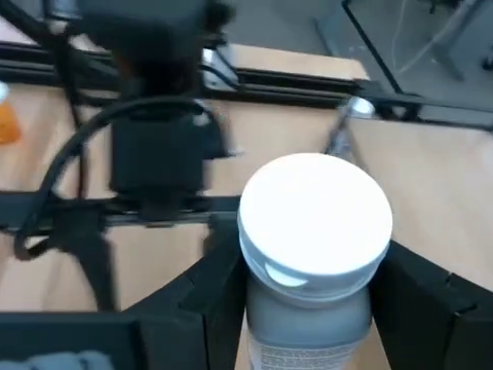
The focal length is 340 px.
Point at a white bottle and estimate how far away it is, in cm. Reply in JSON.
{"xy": [315, 215], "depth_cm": 7.7}
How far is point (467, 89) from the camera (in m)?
2.619
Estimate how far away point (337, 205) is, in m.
0.079
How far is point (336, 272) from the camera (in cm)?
6.8
